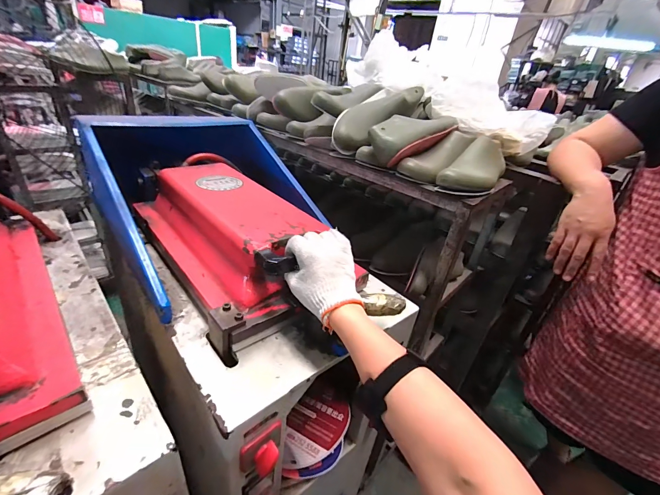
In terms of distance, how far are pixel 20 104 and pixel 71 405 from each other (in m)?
2.166

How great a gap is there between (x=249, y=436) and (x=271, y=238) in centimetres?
27.5

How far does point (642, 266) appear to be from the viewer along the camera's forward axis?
65.4cm

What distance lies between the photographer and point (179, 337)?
0.481 metres

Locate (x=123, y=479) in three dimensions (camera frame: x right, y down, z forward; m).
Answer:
(-0.209, 0.236, 0.322)

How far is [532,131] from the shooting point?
0.781 m

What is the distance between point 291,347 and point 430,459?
0.836ft

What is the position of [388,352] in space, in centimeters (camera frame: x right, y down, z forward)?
(6.7, 11.9, 36.2)

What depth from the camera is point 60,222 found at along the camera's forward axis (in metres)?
0.726

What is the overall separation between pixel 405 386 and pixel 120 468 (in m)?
0.307

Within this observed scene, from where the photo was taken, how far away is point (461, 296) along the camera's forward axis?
922 millimetres

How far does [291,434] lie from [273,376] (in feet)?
1.102

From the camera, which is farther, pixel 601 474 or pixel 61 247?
pixel 601 474

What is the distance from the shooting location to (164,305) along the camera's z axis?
493 mm

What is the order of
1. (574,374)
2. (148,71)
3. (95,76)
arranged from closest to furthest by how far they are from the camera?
(574,374) → (95,76) → (148,71)

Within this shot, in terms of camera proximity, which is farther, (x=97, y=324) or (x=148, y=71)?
(x=148, y=71)

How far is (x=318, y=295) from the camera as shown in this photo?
17.07 inches

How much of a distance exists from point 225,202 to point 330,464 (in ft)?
1.907

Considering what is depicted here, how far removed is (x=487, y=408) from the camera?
1243 millimetres

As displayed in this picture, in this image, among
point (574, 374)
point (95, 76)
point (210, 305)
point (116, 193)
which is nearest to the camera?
point (210, 305)

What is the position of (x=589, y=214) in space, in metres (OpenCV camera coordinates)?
(0.484, -0.062, 0.591)

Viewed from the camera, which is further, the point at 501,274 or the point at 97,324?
the point at 501,274

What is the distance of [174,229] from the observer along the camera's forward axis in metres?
0.655
